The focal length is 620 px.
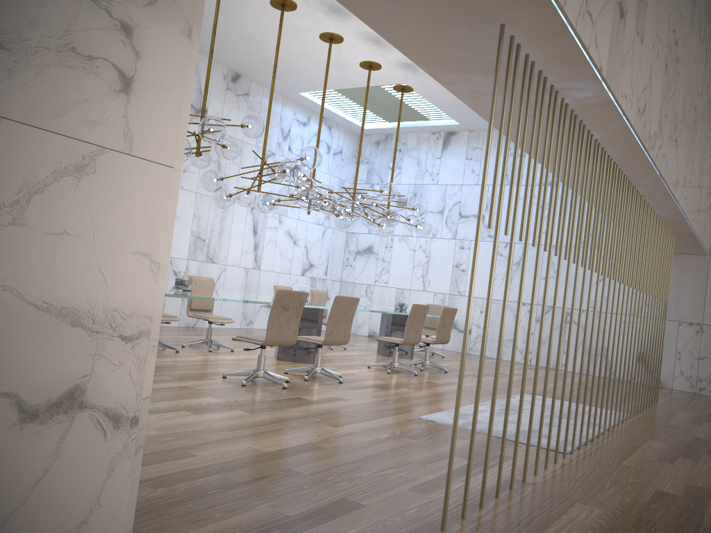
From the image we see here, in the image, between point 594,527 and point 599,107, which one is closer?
point 594,527

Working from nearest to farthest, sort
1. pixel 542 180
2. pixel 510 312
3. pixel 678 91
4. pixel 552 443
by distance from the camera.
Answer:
pixel 542 180 → pixel 552 443 → pixel 678 91 → pixel 510 312

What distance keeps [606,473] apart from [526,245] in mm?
1978

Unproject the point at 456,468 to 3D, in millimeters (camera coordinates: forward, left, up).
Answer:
(4038, -663, -1323)

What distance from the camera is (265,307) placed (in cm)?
1327

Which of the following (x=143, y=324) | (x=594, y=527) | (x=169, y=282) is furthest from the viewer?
(x=169, y=282)

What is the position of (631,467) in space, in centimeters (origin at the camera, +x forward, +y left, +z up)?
(468, -210, -153)

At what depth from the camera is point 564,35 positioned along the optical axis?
10.3 feet

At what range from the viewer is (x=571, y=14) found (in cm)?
299

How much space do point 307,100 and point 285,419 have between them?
9.72 m

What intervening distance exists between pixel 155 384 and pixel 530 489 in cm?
341

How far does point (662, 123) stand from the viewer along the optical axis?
18.2 ft

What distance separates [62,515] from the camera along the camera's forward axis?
97 cm

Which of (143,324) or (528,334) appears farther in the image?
(528,334)

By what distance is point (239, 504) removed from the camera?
2910mm

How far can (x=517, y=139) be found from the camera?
329 cm

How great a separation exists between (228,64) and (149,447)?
939 centimetres

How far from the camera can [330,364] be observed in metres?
8.61

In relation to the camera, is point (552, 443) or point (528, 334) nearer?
point (528, 334)

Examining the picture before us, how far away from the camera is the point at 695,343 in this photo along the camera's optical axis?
1112cm

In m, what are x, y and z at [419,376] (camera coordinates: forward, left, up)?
(8.53, -0.88, -1.52)

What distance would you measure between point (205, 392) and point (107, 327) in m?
4.71

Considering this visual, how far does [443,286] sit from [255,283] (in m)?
4.21
